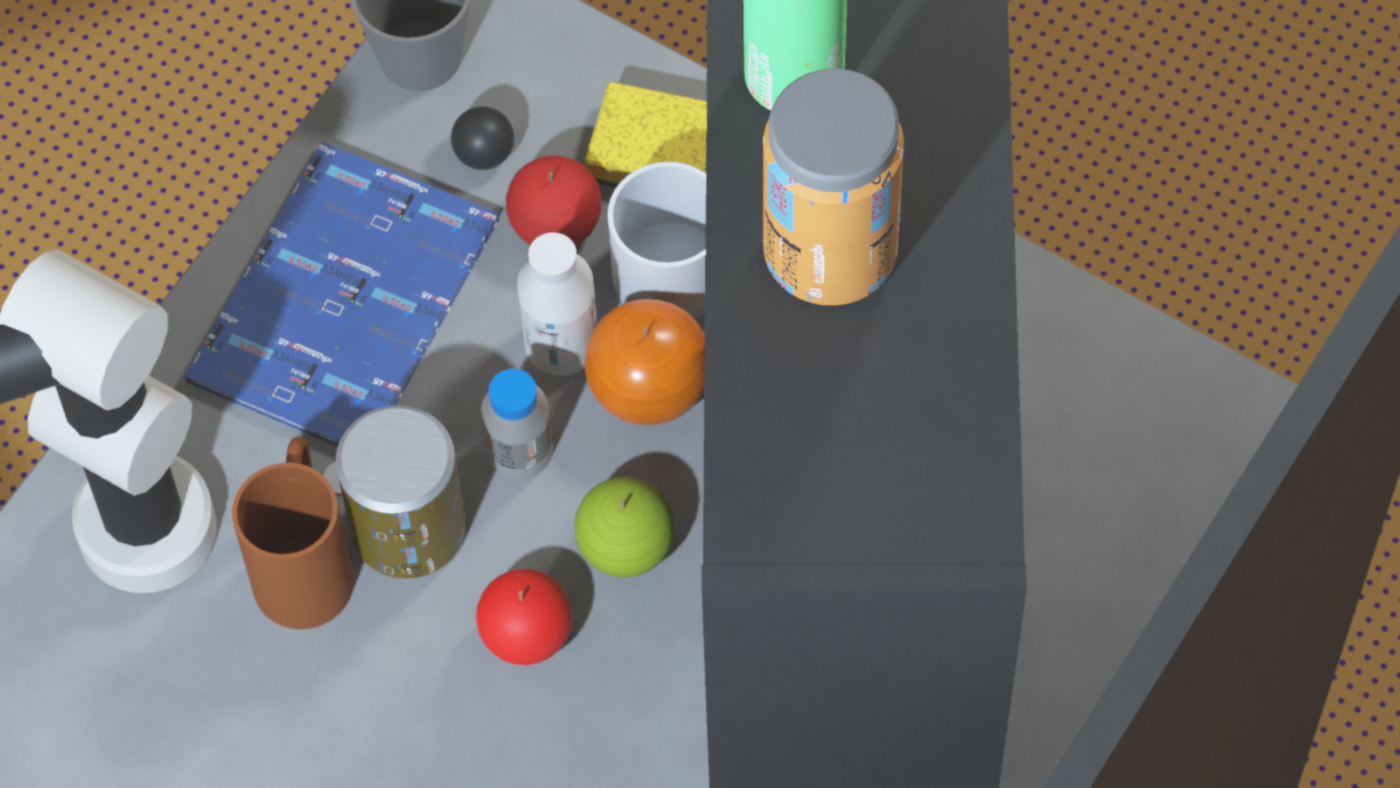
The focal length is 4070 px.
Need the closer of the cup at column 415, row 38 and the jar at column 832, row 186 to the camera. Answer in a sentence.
For the cup at column 415, row 38 versus the jar at column 832, row 186, closer to the camera is the jar.

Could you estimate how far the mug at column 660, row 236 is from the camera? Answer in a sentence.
The estimated depth of the mug at column 660, row 236 from the camera is 271 cm.

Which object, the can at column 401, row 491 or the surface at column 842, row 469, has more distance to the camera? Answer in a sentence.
Out of the can at column 401, row 491 and the surface at column 842, row 469, the one further from the camera is the can at column 401, row 491.

